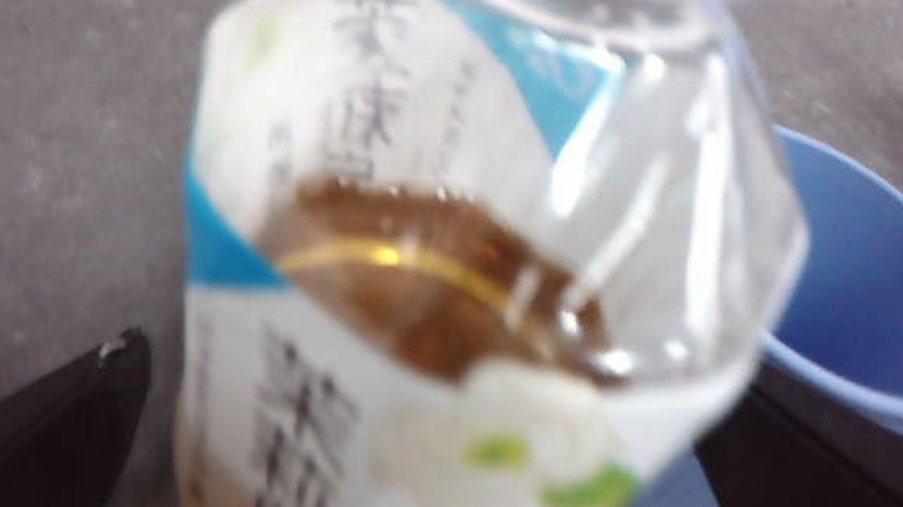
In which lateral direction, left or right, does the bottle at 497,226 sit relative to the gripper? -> Right.
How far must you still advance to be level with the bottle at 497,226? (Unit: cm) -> 3.6 centimeters.
